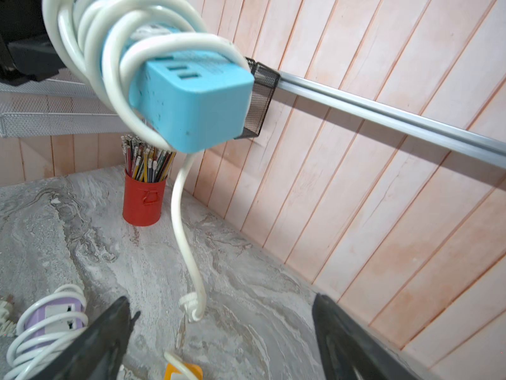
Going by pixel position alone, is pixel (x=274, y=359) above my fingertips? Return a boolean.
False.

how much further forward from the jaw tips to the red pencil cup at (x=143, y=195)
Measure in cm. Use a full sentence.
The forward offset of the red pencil cup at (x=143, y=195) from the gripper's fingertips along the approach axis is 35.6 centimeters.

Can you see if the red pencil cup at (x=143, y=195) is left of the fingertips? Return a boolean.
true

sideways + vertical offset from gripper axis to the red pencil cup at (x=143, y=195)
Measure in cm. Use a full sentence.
Aligning the claw with the red pencil cup at (x=143, y=195) in the gripper frame takes 18.7 centimeters left and 14.1 centimeters down.

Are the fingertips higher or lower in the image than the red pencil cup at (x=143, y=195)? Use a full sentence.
In the image, the fingertips appear lower than the red pencil cup at (x=143, y=195).

